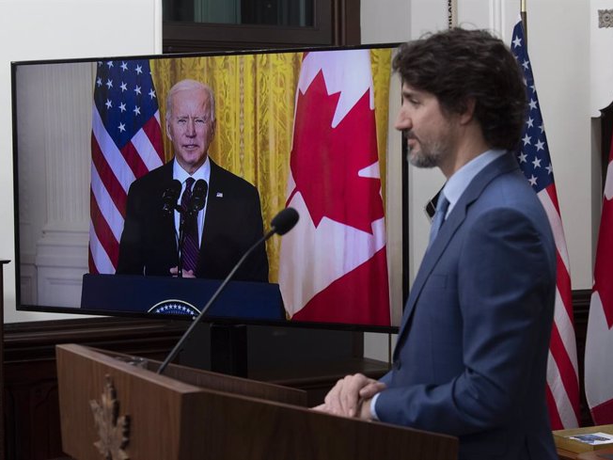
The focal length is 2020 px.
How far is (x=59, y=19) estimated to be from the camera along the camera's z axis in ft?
28.4

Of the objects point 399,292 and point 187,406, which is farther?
point 399,292

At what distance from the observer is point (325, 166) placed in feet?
23.7

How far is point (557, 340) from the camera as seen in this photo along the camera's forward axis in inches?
351

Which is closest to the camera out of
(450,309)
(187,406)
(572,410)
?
(187,406)

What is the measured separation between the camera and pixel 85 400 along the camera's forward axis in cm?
388

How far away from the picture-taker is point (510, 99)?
3.84 metres

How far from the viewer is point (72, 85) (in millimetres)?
7950

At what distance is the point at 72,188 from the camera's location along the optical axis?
26.2ft

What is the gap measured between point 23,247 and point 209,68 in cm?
115

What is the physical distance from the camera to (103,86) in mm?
7852

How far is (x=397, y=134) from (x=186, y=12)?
10.3 ft

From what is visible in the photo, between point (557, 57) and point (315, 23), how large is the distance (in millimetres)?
1262

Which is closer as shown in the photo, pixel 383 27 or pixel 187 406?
pixel 187 406

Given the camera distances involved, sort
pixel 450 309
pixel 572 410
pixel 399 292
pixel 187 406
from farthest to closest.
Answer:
pixel 572 410 → pixel 399 292 → pixel 450 309 → pixel 187 406

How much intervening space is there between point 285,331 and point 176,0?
172 cm

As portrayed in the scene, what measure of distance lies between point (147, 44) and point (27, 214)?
122 cm

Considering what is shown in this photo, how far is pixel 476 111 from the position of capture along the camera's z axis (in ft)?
12.5

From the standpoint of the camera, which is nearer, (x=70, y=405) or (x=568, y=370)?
(x=70, y=405)

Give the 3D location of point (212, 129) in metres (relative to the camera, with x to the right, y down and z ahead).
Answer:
(-0.35, -0.38, 7.57)

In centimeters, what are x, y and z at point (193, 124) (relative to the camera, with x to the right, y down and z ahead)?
(-43, -40, 761)

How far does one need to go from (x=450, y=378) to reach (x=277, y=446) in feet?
1.79

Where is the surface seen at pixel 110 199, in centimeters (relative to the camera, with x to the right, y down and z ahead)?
(-76, -12, 786)
